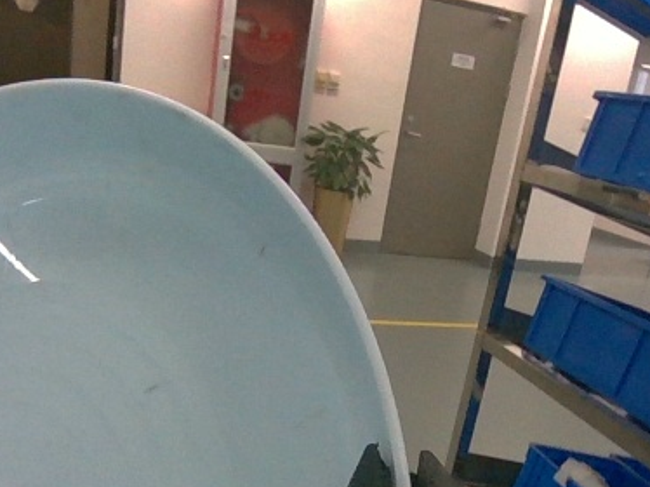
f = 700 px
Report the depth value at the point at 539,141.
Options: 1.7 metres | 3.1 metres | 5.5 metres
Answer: 1.7 metres
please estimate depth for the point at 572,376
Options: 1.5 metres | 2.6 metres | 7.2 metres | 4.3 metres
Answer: 1.5 metres
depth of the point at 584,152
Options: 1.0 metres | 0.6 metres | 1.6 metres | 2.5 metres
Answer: 1.6 metres
